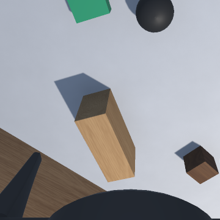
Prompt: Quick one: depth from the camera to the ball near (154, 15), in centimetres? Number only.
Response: 25.5

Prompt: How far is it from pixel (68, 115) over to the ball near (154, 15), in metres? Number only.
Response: 0.194

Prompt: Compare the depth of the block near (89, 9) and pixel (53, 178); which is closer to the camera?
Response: block near (89, 9)

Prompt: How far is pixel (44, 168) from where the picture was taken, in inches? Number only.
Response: 28.3

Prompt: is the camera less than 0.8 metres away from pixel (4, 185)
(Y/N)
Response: Y

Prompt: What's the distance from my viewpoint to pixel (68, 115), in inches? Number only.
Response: 15.1

